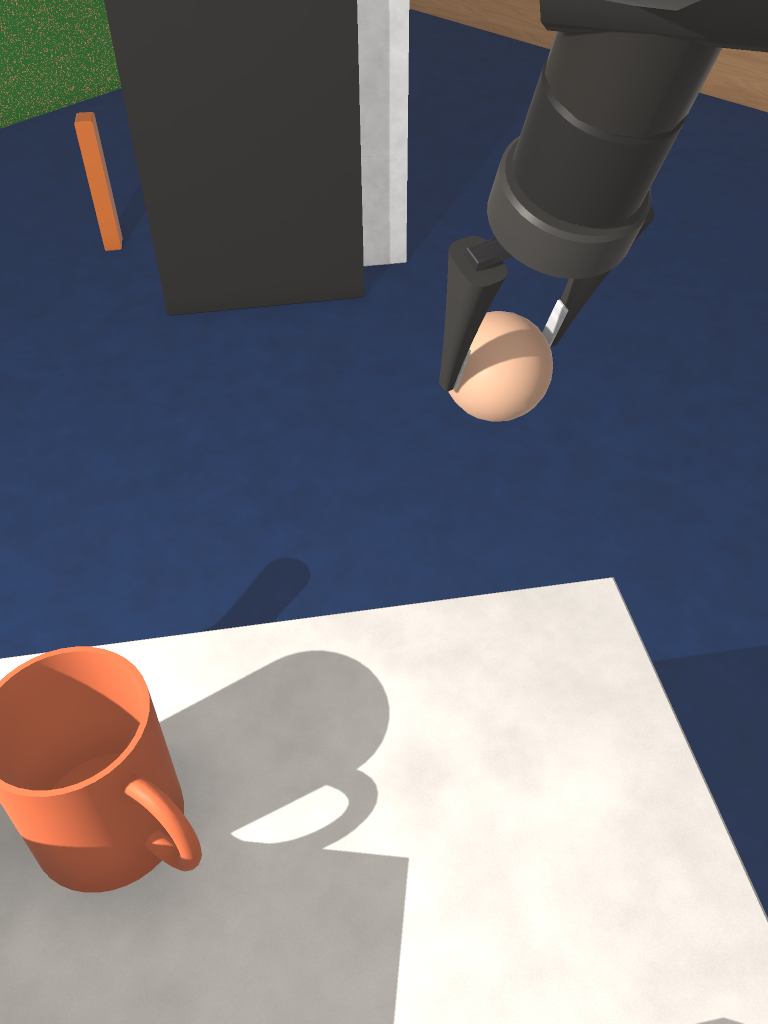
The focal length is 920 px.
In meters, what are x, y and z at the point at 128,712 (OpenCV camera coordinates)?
(-0.136, 0.106, 0.487)

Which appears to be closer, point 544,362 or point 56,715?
point 56,715

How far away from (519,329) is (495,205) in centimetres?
11.3

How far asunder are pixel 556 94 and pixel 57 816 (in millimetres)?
375

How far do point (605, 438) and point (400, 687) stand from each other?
56.04 inches

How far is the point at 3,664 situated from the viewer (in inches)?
22.46

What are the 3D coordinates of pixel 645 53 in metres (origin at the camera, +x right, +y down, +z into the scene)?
(0.095, -0.166, 0.332)

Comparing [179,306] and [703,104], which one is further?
[703,104]

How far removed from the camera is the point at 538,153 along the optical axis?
392 millimetres

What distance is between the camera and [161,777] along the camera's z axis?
0.453m

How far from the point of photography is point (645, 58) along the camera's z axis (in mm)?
334

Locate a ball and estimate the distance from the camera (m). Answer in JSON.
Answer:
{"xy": [505, 369], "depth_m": 0.528}

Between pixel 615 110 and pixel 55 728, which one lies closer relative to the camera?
pixel 615 110

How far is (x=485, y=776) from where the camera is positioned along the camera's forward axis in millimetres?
514

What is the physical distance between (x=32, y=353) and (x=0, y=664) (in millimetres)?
1705

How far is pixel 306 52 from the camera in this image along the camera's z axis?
6.058ft

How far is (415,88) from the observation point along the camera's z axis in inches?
127.22

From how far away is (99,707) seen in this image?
1.602ft
